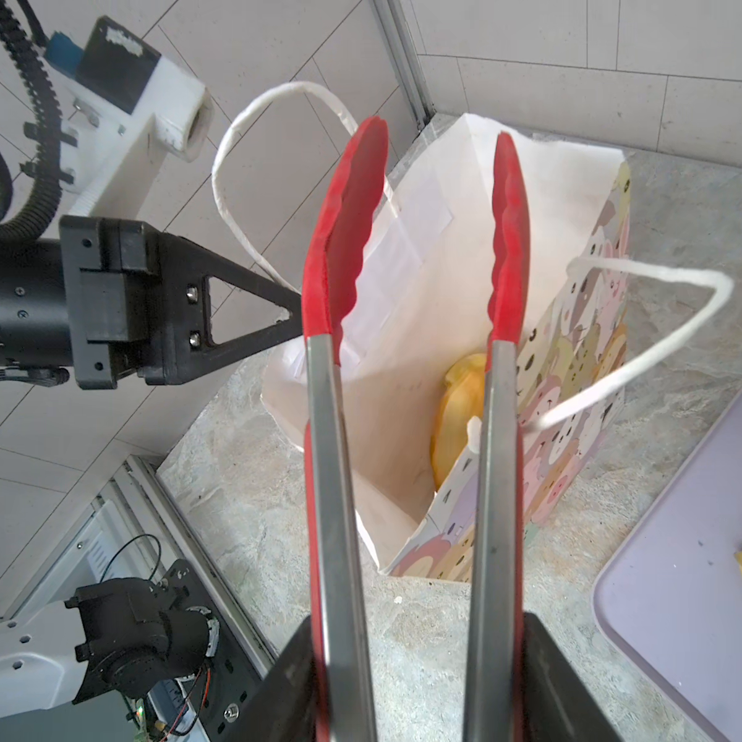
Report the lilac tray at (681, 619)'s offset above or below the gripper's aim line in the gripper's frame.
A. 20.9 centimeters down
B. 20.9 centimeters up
A
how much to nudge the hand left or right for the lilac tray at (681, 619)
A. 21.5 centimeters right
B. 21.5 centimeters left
A
